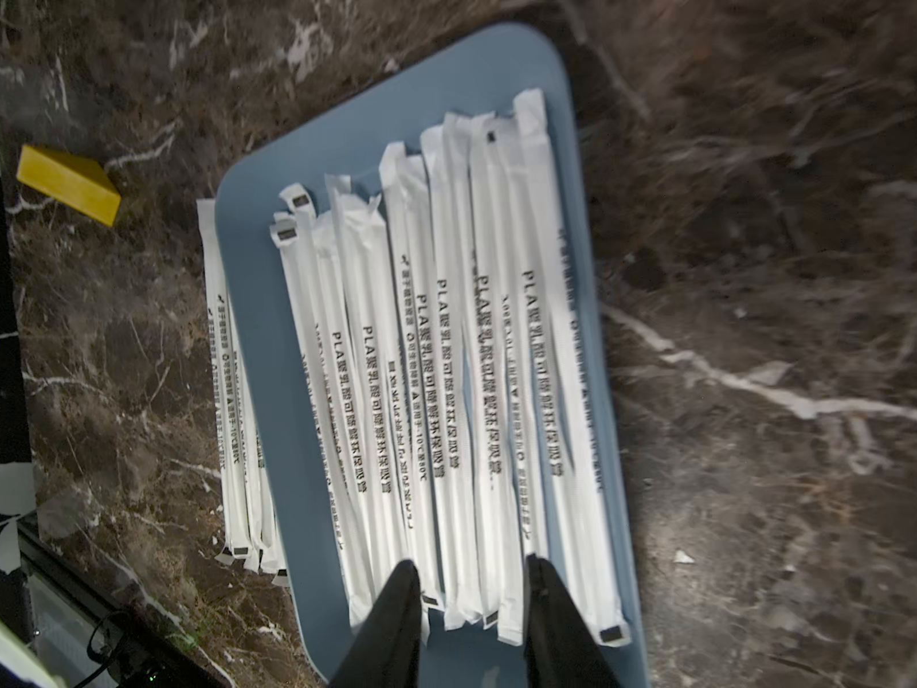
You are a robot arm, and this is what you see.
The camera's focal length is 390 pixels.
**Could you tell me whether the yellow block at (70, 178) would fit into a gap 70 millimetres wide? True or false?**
true

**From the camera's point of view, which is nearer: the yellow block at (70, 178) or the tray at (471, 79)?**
the tray

